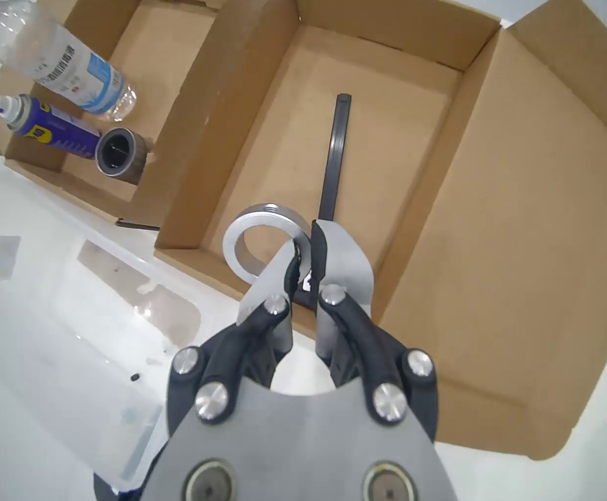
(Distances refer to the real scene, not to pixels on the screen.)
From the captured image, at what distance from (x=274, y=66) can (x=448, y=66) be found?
195 mm

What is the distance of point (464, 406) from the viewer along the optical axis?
187 mm

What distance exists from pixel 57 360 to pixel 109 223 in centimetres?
20.6

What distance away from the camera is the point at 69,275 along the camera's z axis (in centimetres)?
30.4

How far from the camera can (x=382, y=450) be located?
0.165 feet

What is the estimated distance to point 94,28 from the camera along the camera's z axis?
0.270m

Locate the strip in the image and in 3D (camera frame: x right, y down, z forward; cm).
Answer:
(335, 156), at (3.5, -10.2, 25.1)

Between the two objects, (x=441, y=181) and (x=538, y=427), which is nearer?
(x=441, y=181)

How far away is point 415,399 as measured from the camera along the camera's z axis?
0.206 ft

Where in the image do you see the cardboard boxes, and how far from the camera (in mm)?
[482,215], 186 mm

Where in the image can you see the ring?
[233, 246]

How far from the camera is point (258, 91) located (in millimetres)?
255

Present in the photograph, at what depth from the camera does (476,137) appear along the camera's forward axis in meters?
0.179

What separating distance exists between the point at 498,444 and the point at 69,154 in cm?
58.4

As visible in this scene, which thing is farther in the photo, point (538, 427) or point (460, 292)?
point (538, 427)

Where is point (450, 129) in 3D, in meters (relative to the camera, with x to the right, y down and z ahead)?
(0.141, -0.115, 0.213)

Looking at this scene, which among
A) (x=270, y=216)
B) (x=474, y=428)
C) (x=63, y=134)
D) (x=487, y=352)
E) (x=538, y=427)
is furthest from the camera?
(x=63, y=134)

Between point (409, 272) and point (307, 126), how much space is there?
19.3 centimetres

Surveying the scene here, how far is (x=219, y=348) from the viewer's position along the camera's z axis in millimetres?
72

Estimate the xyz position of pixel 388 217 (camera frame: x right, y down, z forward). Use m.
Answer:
(0.091, -0.035, 0.248)
